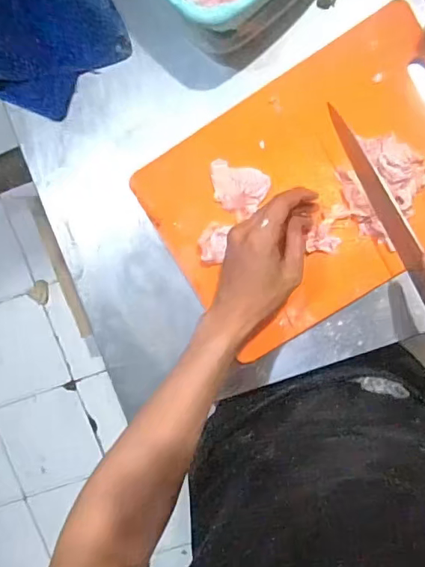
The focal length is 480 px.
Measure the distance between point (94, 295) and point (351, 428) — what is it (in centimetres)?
33.1

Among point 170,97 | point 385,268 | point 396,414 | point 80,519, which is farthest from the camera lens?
point 170,97

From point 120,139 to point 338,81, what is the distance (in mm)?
251

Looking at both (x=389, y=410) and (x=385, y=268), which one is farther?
(x=385, y=268)

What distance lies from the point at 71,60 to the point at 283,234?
0.310 m

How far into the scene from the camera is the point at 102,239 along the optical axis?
583 mm

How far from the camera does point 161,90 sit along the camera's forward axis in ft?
1.846

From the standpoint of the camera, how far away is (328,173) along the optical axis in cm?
51.6

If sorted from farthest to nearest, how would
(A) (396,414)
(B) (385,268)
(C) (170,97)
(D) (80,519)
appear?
(C) (170,97) > (B) (385,268) > (A) (396,414) > (D) (80,519)

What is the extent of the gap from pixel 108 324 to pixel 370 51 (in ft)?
1.362

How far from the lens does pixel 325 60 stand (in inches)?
19.85

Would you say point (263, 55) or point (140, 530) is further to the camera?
point (263, 55)

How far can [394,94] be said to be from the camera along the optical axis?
1.621 feet

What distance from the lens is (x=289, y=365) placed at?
1.768 ft

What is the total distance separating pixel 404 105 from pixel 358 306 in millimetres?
221

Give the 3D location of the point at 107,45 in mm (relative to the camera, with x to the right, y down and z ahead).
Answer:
(-108, -257, 566)

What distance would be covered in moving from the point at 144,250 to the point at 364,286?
0.253 meters

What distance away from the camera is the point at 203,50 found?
54.9cm

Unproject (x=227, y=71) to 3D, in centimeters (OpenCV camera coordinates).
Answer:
(2.1, -23.0, 54.4)

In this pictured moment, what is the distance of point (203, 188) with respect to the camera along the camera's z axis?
533 millimetres

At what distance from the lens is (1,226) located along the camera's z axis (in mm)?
1516

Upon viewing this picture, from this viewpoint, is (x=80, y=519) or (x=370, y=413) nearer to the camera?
(x=80, y=519)

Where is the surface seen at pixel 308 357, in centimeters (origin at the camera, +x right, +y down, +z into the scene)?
(11.3, 8.7, 53.6)
